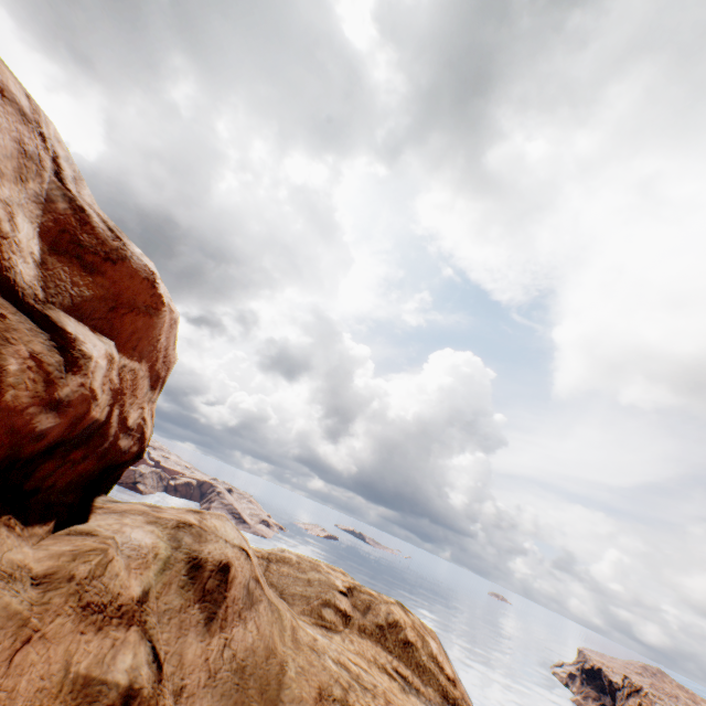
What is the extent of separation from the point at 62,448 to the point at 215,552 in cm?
282

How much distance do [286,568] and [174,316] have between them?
258 inches

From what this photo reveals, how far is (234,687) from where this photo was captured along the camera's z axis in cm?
396

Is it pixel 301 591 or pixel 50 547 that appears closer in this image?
pixel 50 547

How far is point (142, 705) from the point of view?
3.03 metres

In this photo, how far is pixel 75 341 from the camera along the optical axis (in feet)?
11.7

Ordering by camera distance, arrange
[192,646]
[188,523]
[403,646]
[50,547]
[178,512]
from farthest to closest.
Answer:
[403,646] > [178,512] > [188,523] > [192,646] > [50,547]

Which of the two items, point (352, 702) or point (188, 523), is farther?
point (188, 523)

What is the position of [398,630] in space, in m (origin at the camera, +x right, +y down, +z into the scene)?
(0.95, 5.79, 7.36)

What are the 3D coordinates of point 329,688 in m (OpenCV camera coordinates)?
(-0.30, 4.23, 4.45)

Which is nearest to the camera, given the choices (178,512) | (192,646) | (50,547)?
(50,547)

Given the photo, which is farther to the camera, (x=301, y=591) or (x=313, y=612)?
(x=301, y=591)

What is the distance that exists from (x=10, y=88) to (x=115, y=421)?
145 inches

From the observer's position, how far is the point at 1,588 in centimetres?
262

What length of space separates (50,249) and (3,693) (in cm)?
389

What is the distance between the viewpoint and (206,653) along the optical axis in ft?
13.6

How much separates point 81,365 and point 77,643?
2410 millimetres

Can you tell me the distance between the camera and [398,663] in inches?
259

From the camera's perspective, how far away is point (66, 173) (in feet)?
14.8

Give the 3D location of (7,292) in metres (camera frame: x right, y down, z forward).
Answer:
(-3.06, -0.53, 3.12)

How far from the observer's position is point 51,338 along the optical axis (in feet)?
10.7

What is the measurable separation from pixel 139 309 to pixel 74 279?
3.22 ft

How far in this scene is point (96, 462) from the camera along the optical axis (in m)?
4.28
